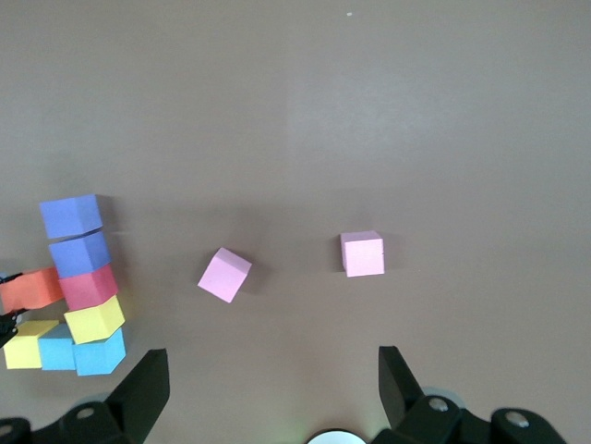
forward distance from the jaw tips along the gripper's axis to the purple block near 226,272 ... 427 mm
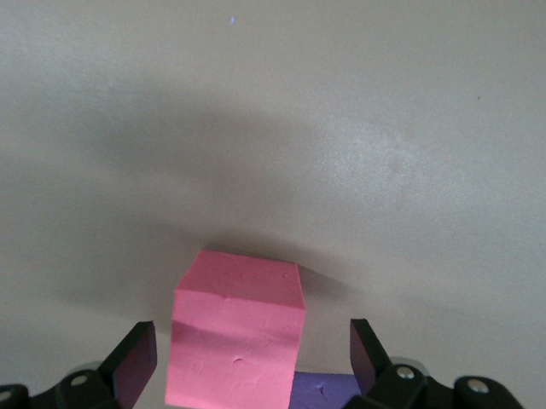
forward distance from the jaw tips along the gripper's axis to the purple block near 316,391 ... 36 mm
